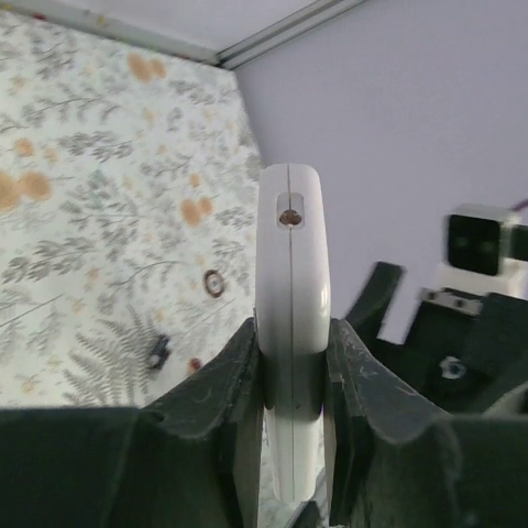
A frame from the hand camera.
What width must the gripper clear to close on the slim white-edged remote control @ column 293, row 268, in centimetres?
1.7 centimetres
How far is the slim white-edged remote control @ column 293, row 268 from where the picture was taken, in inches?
4.3 inches
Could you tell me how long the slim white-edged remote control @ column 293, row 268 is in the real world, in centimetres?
10.3 centimetres
